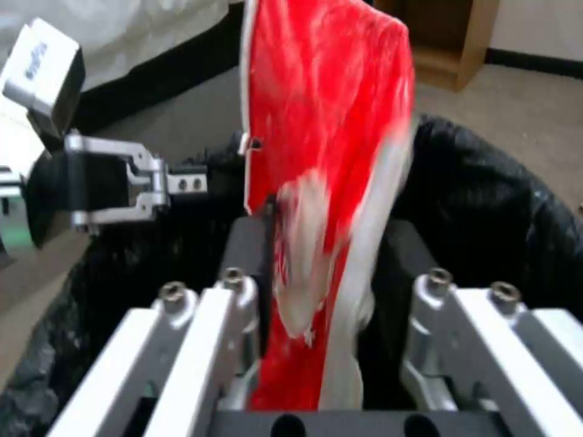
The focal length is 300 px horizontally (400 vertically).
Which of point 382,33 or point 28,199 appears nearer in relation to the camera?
point 382,33

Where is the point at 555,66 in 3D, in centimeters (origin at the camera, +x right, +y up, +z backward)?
(101.8, 44.5, -113.2)

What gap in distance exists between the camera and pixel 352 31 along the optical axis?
108 millimetres

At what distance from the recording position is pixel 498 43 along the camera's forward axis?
48.40 inches

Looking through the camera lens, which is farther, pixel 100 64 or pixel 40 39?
pixel 100 64

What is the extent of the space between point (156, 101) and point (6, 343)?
0.502 metres

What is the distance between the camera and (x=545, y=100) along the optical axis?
3.348 ft

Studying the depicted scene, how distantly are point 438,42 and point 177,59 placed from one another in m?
1.114

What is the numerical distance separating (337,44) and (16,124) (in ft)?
0.623

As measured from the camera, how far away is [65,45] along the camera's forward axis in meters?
0.191

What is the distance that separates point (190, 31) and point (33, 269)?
566mm

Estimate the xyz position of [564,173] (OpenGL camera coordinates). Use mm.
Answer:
(710, 91, -764)

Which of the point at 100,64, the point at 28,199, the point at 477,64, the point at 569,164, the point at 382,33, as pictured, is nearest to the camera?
the point at 382,33

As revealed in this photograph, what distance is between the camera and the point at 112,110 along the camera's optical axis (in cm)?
70.2

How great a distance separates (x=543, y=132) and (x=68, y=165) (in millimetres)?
1169

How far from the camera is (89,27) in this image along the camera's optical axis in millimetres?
564

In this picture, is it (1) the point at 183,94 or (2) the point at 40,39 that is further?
(1) the point at 183,94

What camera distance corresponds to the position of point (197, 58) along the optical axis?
812mm

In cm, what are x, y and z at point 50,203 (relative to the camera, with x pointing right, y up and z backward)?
(-13.4, 0.7, -16.3)

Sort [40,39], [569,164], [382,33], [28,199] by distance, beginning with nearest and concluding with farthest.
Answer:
1. [382,33]
2. [28,199]
3. [40,39]
4. [569,164]

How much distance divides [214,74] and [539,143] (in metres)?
0.968

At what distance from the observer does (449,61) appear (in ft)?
3.724

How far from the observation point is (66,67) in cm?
19.0
